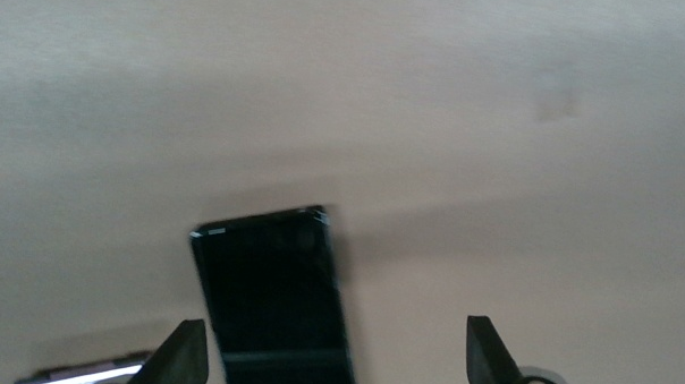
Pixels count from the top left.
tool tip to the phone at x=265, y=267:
7.7 cm
